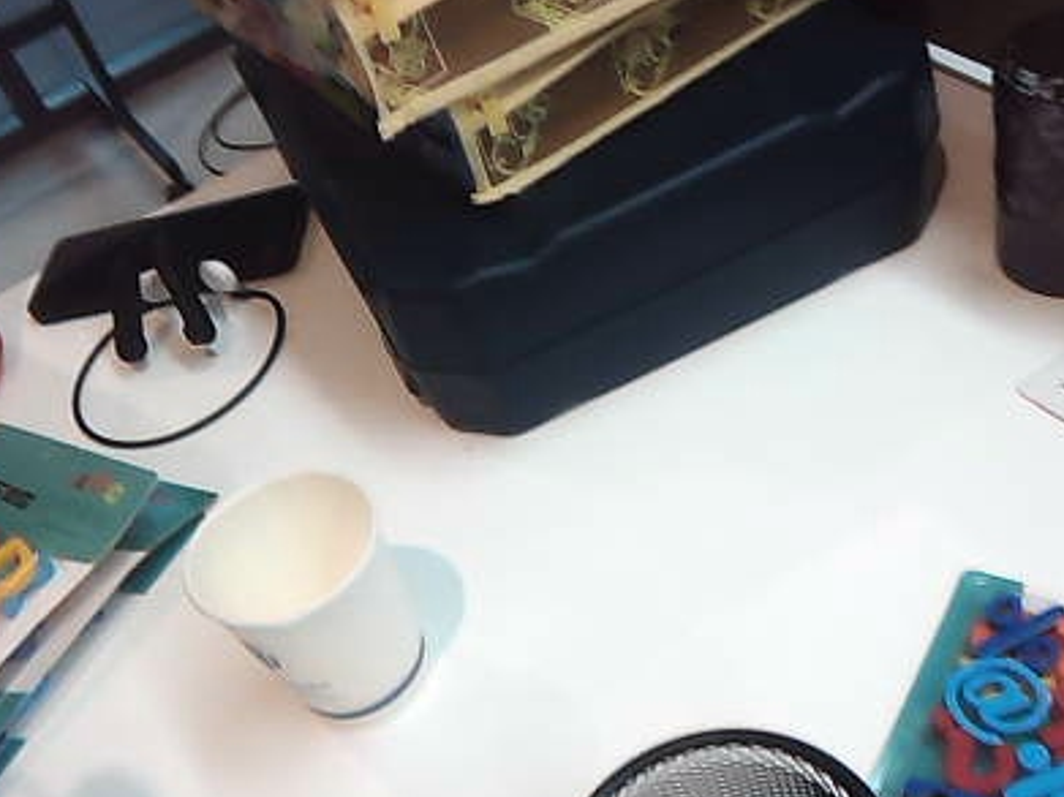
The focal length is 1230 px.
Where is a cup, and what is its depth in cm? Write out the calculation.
Position in the image: (292, 564)
Edge pixels: (225, 501), (417, 670)
Span in pixels = sqrt((417 - 225)**2 + (670 - 501)**2) = 256 px
True span ~ 9.6 cm
Depth = focal length * true span / span in pixels = 1230 * 9.6 / 256 = 46.1 cm
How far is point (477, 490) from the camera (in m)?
0.566
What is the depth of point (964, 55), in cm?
65.9
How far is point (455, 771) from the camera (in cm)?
47.0
